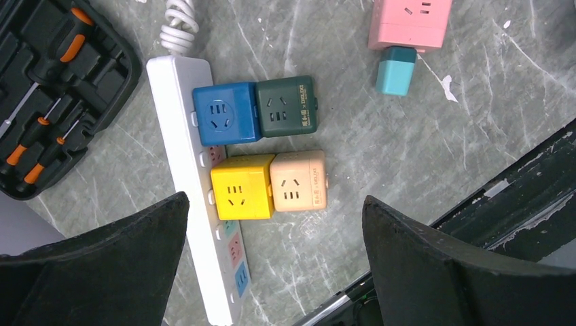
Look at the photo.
**Question:** Estimate the distance between the camera and the teal plug.
**Answer:** 0.277m

**Question:** Estimate the distance between the camera and the pink cube-shaped socket block.
**Answer:** 0.261m

**Question:** Determine the length of the teal plug.
**Answer:** 0.045m

**Question:** More than 0.05m wide: is that true of the teal plug? True or false?
**Answer:** false

